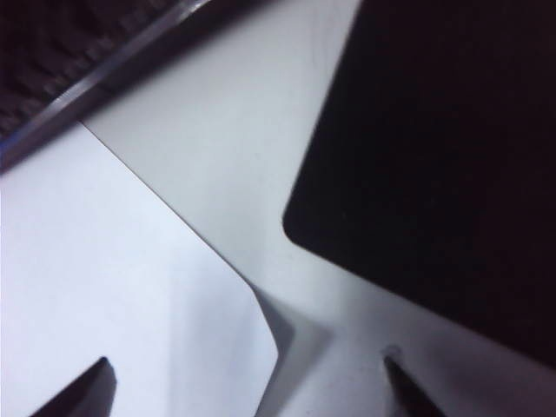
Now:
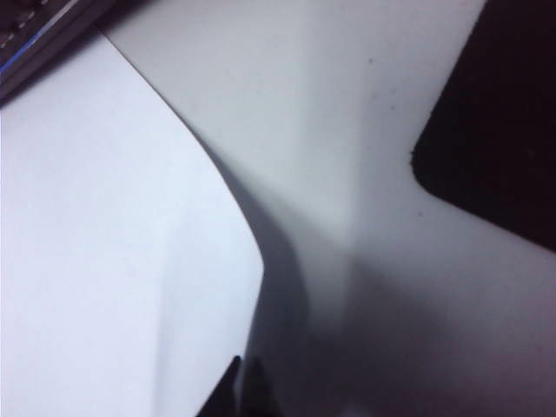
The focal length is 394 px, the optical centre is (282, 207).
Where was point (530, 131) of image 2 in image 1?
[346, 197]
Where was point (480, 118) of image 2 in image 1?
[321, 189]
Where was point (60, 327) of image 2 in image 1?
[42, 372]
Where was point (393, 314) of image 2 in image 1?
[282, 323]
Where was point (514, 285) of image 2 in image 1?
[346, 294]
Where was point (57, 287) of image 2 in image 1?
[39, 336]
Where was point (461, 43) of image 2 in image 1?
[308, 141]
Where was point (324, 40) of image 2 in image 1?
[231, 137]
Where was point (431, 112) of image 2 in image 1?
[295, 185]
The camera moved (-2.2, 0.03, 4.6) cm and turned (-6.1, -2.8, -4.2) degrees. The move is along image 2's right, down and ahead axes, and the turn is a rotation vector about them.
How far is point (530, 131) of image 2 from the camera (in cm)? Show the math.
In image 1: (346, 197)
Lens distortion: small
Corrected for the turn = (346, 197) rotated by (6.1, 2.8, 4.2) degrees = (369, 160)
Shift in x = 369 - 530 = -161 px
Pixels from centre = 369 - 282 = 87 px
Depth = (focal length * move right - pixels from centre * move ahead) / shift = (394 * (-2.2) - 87 * 4.6) / (-161) = (-866.8 - 400.2) / (-161) = -1267 / (-161) = 7.9 cm
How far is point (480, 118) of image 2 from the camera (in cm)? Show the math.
In image 1: (321, 189)
Lens distortion: small
Corrected for the turn = (321, 189) rotated by (6.1, 2.8, 4.2) degrees = (344, 150)
Shift in x = 344 - 480 = -136 px
Pixels from centre = 344 - 282 = 62 px
Depth = (focal length * move right - pixels from centre * move ahead) / shift = (394 * (-2.2) - 62 * 4.6) / (-136) = (-866.8 - 285.2) / (-136) = -1152 / (-136) = 8.5 cm
